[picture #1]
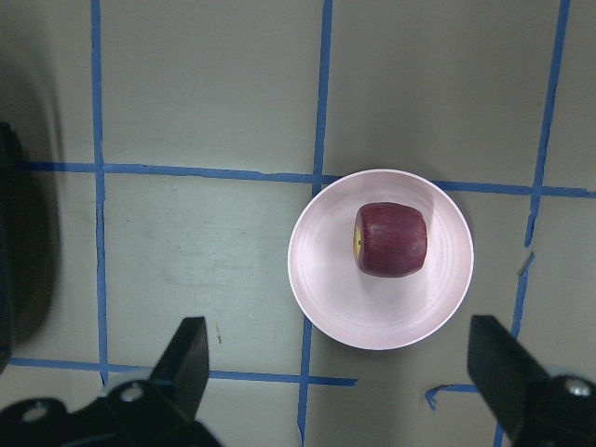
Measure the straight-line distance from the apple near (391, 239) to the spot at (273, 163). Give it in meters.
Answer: 0.154
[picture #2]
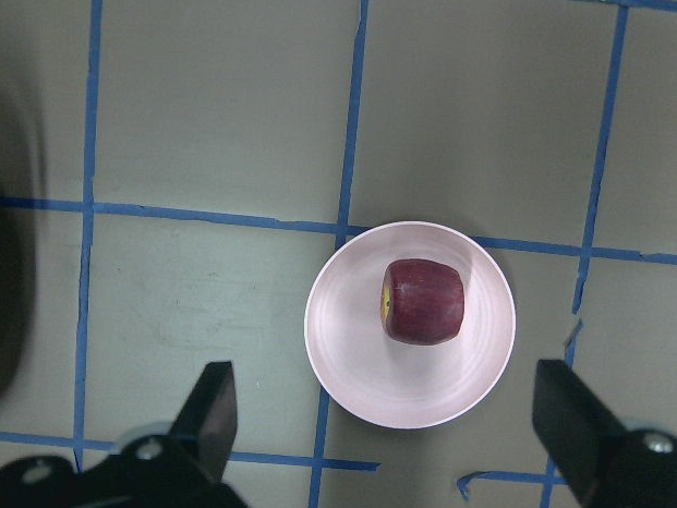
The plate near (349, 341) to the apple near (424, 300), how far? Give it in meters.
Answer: 0.109
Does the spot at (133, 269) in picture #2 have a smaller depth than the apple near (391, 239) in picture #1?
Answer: No
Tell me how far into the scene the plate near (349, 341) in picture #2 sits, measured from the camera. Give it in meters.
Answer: 0.483
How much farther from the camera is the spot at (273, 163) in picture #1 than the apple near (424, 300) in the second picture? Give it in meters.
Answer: 0.064
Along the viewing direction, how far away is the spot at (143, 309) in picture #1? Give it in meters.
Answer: 0.498
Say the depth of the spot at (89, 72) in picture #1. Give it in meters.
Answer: 0.453
